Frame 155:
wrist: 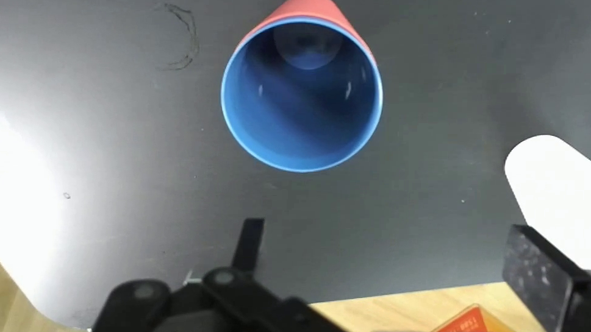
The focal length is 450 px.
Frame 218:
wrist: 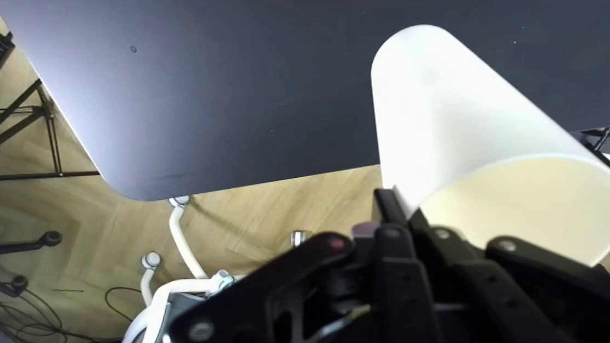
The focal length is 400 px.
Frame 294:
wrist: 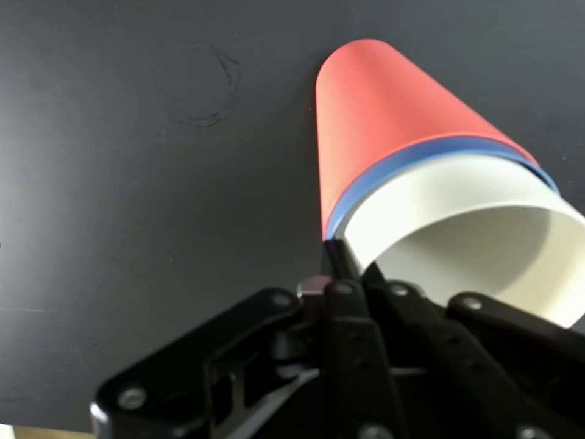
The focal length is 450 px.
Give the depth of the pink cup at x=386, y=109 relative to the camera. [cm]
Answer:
19.4 cm
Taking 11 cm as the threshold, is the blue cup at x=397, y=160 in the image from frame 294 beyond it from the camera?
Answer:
Yep
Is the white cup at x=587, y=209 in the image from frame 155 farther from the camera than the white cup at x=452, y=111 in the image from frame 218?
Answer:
Yep
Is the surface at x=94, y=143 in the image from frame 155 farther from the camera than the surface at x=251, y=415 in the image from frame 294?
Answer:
Yep
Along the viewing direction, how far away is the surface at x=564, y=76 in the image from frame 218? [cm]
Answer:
45.2 cm
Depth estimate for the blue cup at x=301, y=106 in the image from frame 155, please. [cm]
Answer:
34.1 cm
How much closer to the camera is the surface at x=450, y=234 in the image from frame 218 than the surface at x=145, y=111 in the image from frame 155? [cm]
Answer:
31.1 cm
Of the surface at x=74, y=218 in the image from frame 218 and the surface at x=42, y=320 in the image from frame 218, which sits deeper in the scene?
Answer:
The surface at x=42, y=320 in the image from frame 218
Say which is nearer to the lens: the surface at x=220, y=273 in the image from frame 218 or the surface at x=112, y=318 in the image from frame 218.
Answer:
The surface at x=220, y=273 in the image from frame 218
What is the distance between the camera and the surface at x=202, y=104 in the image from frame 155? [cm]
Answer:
43.1 cm
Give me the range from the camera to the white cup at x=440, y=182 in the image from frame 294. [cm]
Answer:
14.6 cm
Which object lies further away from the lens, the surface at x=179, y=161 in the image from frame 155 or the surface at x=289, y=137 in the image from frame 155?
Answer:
The surface at x=179, y=161 in the image from frame 155
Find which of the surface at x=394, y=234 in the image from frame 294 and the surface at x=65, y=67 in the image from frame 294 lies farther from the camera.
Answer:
The surface at x=65, y=67 in the image from frame 294
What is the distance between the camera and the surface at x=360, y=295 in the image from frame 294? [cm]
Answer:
12.6 cm
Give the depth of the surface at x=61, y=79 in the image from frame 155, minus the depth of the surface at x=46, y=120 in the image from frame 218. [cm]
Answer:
-98.1 cm
